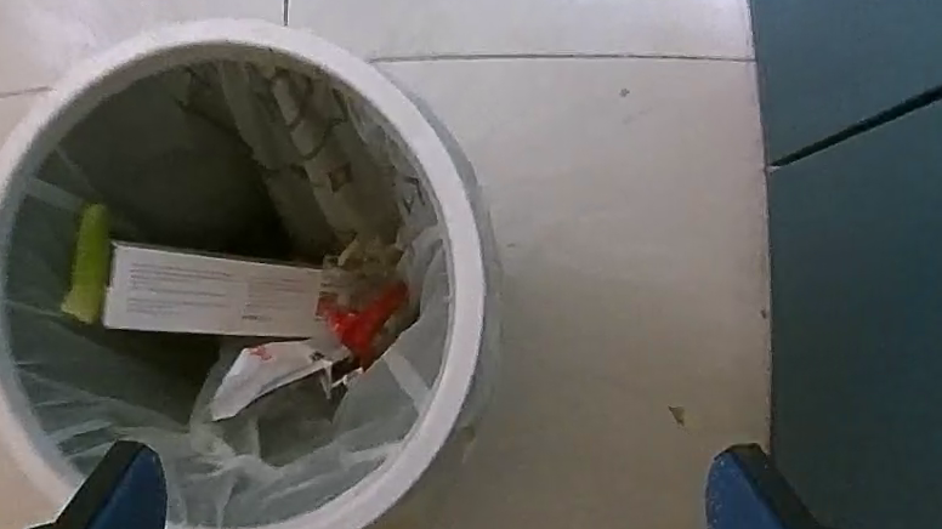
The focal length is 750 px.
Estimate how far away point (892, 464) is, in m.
0.30
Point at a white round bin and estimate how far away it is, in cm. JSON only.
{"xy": [222, 35], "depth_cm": 31.4}
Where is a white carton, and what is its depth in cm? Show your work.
Position in the image: (206, 293)
Edge pixels: (219, 336), (229, 257)
Size in the image = √((229 − 219)² + (336 − 257)²) = 80 px
Actual size ≈ 4.6 cm
Distance = focal length × actual size / size in the image = 750 × 4.6 / 80 = 43.1 cm
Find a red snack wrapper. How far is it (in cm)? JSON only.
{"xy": [365, 322], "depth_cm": 43.2}
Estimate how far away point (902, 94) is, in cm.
29.4
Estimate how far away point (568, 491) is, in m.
0.54
